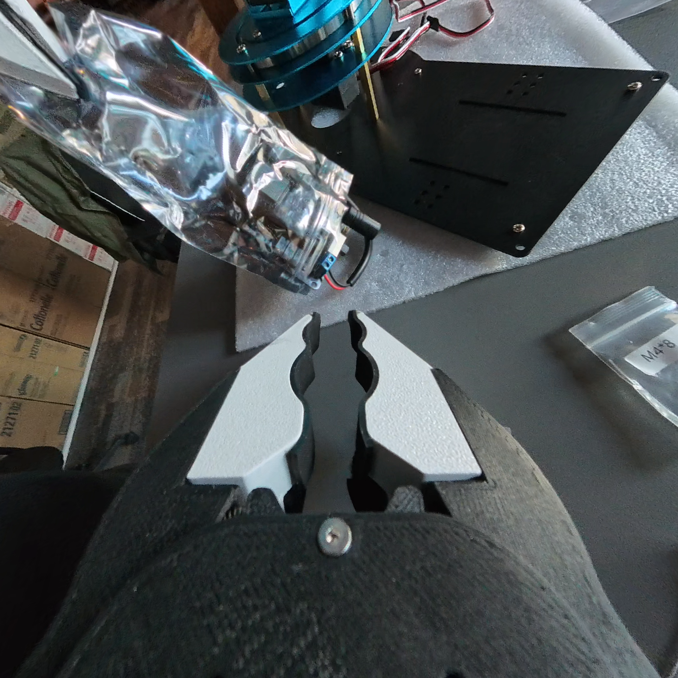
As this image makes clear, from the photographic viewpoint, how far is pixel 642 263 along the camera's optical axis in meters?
0.131

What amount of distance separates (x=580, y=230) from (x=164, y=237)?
5.118ft

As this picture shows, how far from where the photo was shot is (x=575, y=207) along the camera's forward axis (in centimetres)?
14.7

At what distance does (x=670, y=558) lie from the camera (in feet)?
0.316

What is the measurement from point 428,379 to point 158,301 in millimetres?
2386

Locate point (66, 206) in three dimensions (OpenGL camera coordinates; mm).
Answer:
(-1146, 556, -1195)

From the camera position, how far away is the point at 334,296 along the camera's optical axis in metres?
0.183

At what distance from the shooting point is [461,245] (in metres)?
0.162

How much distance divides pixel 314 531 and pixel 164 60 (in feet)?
0.583

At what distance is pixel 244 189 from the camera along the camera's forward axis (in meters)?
0.128

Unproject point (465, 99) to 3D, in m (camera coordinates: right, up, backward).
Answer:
(0.087, 0.164, -0.195)

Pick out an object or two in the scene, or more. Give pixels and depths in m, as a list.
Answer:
- small circuit board [293, 253]: 0.142 m
- bag [154, 147]: 0.118 m

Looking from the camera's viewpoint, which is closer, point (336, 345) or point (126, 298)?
point (336, 345)

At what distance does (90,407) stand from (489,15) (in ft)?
8.320

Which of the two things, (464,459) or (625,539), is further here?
(625,539)

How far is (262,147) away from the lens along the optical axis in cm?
12.9

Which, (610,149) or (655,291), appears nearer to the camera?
(655,291)

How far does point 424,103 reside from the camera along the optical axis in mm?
209
